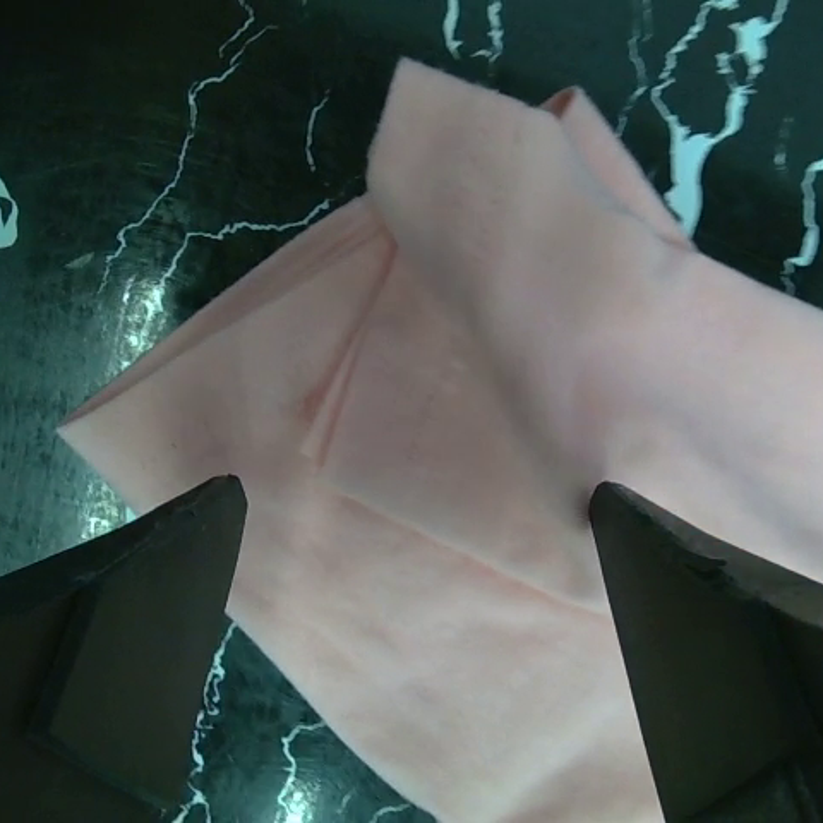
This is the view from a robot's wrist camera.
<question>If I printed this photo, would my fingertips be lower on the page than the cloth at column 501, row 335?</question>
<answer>Yes.</answer>
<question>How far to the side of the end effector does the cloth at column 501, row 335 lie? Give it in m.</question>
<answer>Estimate: 0.019 metres to the right.</answer>
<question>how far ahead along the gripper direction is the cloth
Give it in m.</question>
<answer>Around 0.031 metres forward.</answer>
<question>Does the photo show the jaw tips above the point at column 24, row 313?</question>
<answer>No.</answer>
